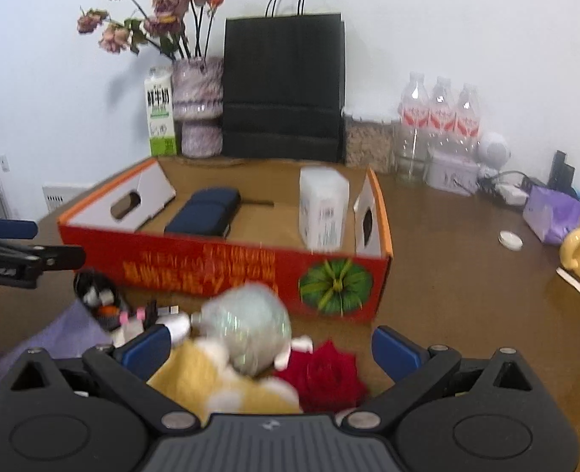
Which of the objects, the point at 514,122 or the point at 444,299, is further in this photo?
the point at 514,122

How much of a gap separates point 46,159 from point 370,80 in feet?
4.190

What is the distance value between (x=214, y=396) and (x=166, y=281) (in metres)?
0.157

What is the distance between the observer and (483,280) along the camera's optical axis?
328 mm

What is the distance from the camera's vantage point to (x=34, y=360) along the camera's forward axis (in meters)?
0.062

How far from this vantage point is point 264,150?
67.6 cm

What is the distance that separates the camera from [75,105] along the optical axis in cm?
87.2

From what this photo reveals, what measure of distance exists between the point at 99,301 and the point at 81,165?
1.009 meters

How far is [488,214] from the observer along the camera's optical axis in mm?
499

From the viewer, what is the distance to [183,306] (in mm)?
276

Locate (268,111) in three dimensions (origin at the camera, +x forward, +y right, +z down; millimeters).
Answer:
(637, -43, -264)

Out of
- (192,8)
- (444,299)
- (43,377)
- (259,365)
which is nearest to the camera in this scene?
(43,377)

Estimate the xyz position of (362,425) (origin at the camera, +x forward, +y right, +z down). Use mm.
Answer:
(54, 15, 38)

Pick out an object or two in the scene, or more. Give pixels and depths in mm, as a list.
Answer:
- orange cardboard box (229,269): 258 mm
- white cotton-swab box (323,214): 345 mm
- navy pouch (206,214): 384 mm
- wrapped red rose toy (326,379): 183 mm

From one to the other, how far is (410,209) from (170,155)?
605mm

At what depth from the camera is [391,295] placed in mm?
306

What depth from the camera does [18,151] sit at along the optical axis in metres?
1.055

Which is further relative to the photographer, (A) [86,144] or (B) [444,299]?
(A) [86,144]
